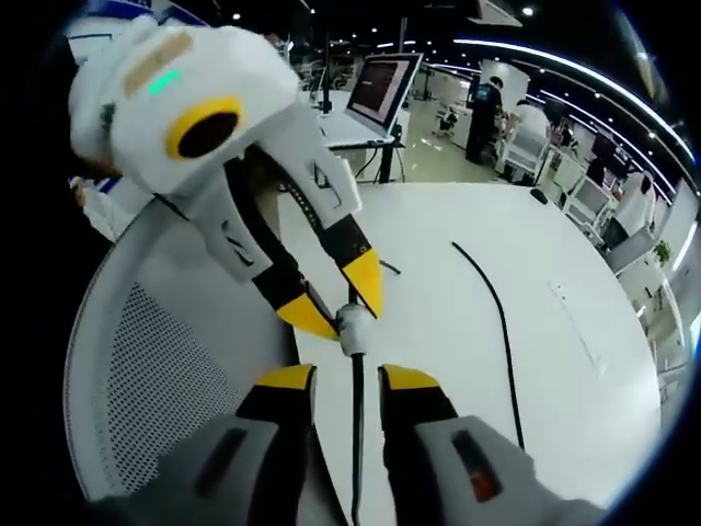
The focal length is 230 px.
the surface at (512, 214) depth value: 60.4 cm
nearest to cam (the surface at (490, 130)|the surface at (291, 331)): the surface at (291, 331)
nearer item, the surface at (263, 338) vs the surface at (259, 255): the surface at (259, 255)
nearer to lens (the surface at (441, 146) / the surface at (452, 341)): the surface at (452, 341)
est. distance the surface at (291, 331) to the surface at (512, 214): 72.1 cm
